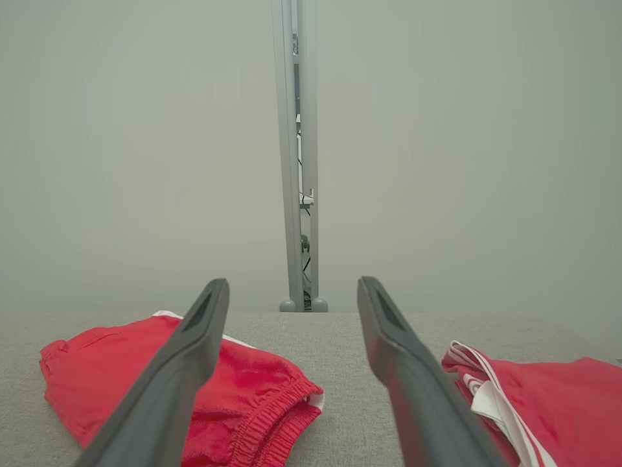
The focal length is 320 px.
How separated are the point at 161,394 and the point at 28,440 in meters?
0.307

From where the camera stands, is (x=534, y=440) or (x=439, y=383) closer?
(x=439, y=383)

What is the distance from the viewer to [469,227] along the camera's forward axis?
2.274 ft

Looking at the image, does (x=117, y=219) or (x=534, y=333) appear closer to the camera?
(x=534, y=333)

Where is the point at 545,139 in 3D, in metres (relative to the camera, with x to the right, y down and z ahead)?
(0.453, -0.183, 0.638)

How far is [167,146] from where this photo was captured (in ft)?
2.162

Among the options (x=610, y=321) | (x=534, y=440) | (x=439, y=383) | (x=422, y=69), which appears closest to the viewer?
(x=439, y=383)

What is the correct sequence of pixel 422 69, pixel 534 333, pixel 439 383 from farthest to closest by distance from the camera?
pixel 422 69 > pixel 534 333 > pixel 439 383

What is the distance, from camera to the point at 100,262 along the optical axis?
0.723 meters

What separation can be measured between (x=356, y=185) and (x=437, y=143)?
0.587 feet

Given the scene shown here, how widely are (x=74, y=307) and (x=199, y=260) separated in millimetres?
358

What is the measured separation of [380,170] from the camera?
0.674m

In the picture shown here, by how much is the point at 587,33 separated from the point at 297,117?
553 mm

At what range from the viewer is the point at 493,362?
293mm

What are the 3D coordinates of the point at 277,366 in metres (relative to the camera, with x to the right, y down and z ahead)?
(-0.028, 0.110, 0.262)

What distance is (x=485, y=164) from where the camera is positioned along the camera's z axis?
65.7 cm

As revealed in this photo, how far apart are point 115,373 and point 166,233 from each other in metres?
0.473

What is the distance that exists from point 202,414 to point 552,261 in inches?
29.94

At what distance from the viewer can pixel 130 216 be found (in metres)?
0.696

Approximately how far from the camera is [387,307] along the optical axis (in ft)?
0.308

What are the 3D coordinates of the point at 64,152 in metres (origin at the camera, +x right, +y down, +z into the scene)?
(-0.543, -0.180, 0.656)

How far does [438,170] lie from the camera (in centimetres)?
66.8

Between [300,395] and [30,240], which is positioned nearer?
[300,395]
